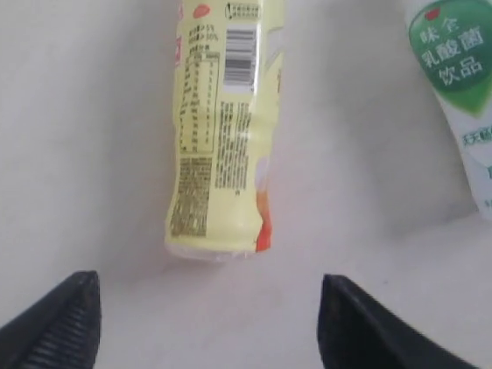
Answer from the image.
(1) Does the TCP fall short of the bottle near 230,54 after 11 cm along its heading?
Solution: Yes.
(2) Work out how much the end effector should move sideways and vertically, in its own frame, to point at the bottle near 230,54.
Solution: 1.0 cm to the right; 5.9 cm up.
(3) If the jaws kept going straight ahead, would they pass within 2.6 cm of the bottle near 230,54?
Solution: No.
